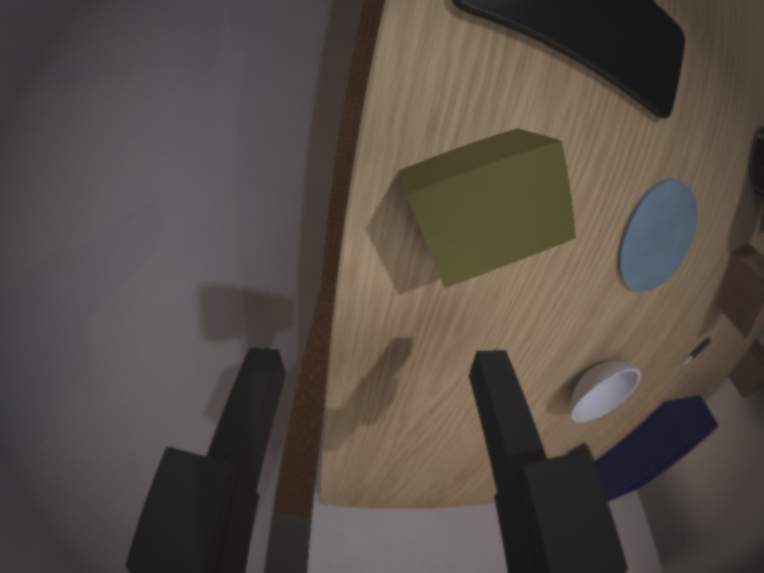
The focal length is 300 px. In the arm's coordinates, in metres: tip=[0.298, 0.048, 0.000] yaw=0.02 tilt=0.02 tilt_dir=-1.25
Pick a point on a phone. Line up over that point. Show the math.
Phone: at (600, 44)
Where the gripper would land: (377, 270)
Gap right in the image ≈ 0.111 m
Gap up in the image ≈ 0.145 m
Image right, in the arm's axes = (cos(yaw), sin(yaw)) = (cos(0.02), sin(0.02)) = (1.000, 0.020)
Image up, in the arm's axes = (-sin(yaw), cos(yaw)) = (-0.020, 1.000)
Move = gap right * image right + gap up * image up = 0.111 * (1.000, 0.020) + 0.145 * (-0.020, 1.000) = (0.108, 0.147) m
New position = tip + move = (0.298, 0.048) + (0.108, 0.147) = (0.406, 0.195) m
Distance to move = sqrt(0.108^2 + 0.147^2) = 0.182 m
Lined up before moving (within 0.02 m)? 0.182 >= 0.02, so no
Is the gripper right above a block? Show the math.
Block: at (491, 203)
Where the gripper would land: (377, 270)
Gap right in the image ≈ 0.043 m
Gap up in the image ≈ 0.057 m
Image right, in the arm's axes = (cos(yaw), sin(yaw)) = (cos(0.02), sin(0.02)) = (1.000, 0.020)
Image up, in the arm's axes = (-sin(yaw), cos(yaw)) = (-0.020, 1.000)
Move = gap right * image right + gap up * image up = 0.043 * (1.000, 0.020) + 0.057 * (-0.020, 1.000) = (0.042, 0.058) m
New position = tip + move = (0.298, 0.048) + (0.042, 0.058) = (0.340, 0.106) m
Distance to move = sqrt(0.042^2 + 0.058^2) = 0.072 m
Lined up (within 0.02 m)? 0.072 >= 0.02, so no
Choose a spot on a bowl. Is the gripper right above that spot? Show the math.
Bowl: at (603, 393)
Where the gripper would land: (377, 270)
Gap right in the image ≈ 0.241 m
Gap up in the image ≈ -0.139 m
Image right, in the arm's axes = (cos(yaw), sin(yaw)) = (cos(0.02), sin(0.02)) = (1.000, 0.020)
Image up, in the arm's axes = (-sin(yaw), cos(yaw)) = (-0.020, 1.000)
Move = gap right * image right + gap up * image up = 0.241 * (1.000, 0.020) + (-0.139) * (-0.020, 1.000) = (0.244, -0.134) m
New position = tip + move = (0.298, 0.048) + (0.244, -0.134) = (0.542, -0.086) m
Distance to move = sqrt(0.244^2 + (-0.134)^2) = 0.278 m
Lined up (within 0.02 m)? 0.278 >= 0.02, so no
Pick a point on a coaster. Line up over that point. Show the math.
Coaster: at (657, 235)
Where the gripper would land: (377, 270)
Gap right in the image ≈ 0.202 m
Gap up in the image ≈ 0.039 m
Image right, in the arm's axes = (cos(yaw), sin(yaw)) = (cos(0.02), sin(0.02)) = (1.000, 0.020)
Image up, in the arm's axes = (-sin(yaw), cos(yaw)) = (-0.020, 1.000)
Move = gap right * image right + gap up * image up = 0.202 * (1.000, 0.020) + 0.039 * (-0.020, 1.000) = (0.201, 0.043) m
New position = tip + move = (0.298, 0.048) + (0.201, 0.043) = (0.499, 0.091) m
Distance to move = sqrt(0.201^2 + 0.043^2) = 0.206 m
Lined up before moving (within 0.02 m)? 0.206 >= 0.02, so no
